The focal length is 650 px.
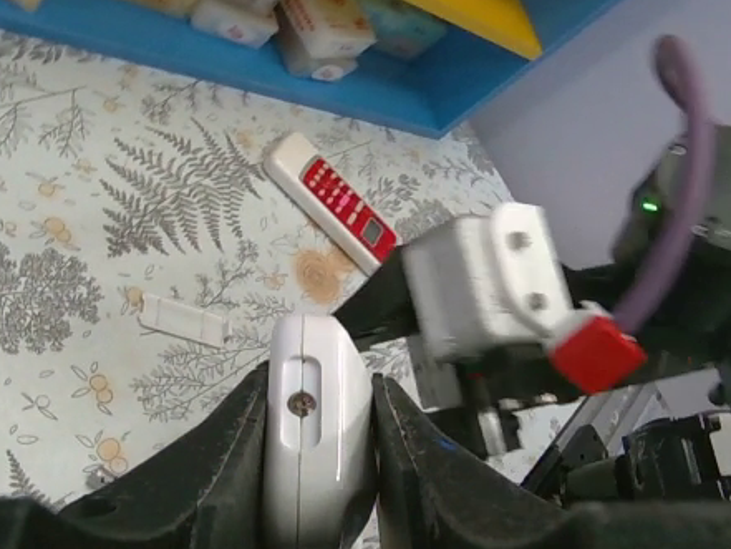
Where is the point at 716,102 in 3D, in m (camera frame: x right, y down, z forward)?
(0.360, -0.176, 0.691)

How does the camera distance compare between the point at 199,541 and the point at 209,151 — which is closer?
the point at 199,541

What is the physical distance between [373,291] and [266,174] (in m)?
0.260

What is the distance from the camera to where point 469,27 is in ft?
1.810

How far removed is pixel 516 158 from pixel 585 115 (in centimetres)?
9.6

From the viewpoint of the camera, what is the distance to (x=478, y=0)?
0.566 metres

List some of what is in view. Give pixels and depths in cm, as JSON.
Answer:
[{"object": "slim white remote control", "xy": [307, 453], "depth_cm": 11.0}, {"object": "red-faced remote", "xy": [330, 201], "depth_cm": 51.8}]

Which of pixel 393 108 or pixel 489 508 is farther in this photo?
pixel 393 108

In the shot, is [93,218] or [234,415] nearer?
[234,415]

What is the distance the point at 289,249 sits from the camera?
0.488m

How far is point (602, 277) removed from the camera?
275 mm

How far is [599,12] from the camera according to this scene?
593 millimetres

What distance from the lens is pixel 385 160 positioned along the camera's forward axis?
0.632 m

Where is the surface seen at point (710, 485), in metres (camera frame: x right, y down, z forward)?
(0.248, 0.152, 0.471)

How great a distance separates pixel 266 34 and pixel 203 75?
6.8 cm

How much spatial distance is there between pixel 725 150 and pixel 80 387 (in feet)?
1.016

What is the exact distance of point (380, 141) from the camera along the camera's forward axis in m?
0.640

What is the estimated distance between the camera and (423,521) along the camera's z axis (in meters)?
0.069
